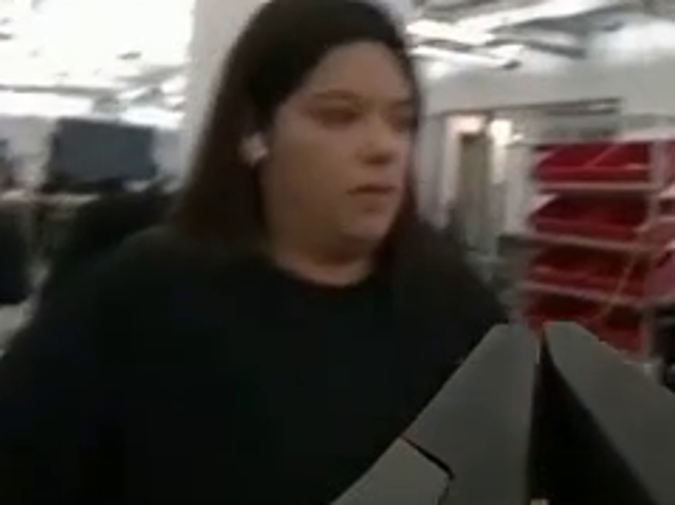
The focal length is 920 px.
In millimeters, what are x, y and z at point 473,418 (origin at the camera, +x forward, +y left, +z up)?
(78, -12, -14)

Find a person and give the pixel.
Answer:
[269, 283]

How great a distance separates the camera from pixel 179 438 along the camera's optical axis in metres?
0.75

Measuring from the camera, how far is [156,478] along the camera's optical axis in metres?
0.75

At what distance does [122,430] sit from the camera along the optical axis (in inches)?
29.92

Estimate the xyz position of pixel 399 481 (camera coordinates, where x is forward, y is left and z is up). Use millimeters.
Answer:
(68, -5, -17)

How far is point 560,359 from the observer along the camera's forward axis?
9.1cm

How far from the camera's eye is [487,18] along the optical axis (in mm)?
5092

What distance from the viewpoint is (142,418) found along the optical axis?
75.7 cm

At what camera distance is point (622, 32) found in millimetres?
4929

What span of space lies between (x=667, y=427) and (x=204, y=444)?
0.70 metres

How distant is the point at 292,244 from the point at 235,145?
98 millimetres

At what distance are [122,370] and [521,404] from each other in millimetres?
717

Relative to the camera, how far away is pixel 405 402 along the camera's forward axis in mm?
802
